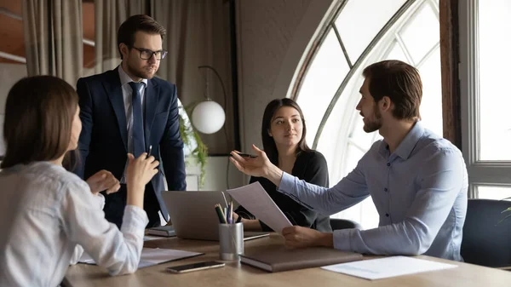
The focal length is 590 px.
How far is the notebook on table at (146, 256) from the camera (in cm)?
182.5
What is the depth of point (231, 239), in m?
1.752
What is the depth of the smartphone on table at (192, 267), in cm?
160.7
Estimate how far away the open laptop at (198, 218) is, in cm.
217.0
